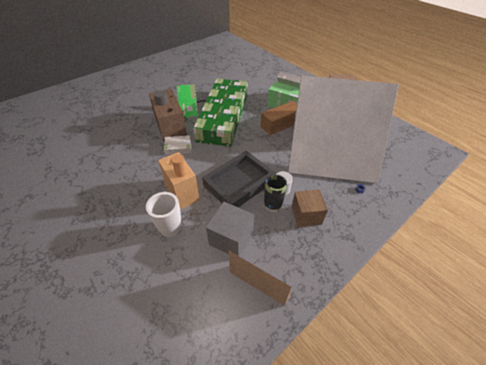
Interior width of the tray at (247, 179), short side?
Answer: 0.066 m
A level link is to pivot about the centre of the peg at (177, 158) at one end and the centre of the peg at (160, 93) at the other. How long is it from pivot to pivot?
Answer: 0.221 m
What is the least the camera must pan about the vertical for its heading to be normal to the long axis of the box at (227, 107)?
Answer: 80°
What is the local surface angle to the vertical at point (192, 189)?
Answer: 0°
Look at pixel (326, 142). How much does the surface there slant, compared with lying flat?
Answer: 54°
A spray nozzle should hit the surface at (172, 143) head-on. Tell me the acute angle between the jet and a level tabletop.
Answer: 90°
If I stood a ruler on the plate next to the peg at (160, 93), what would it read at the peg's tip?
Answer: 0.021 m
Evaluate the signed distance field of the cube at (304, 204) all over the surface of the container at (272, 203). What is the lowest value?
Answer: 0.015 m
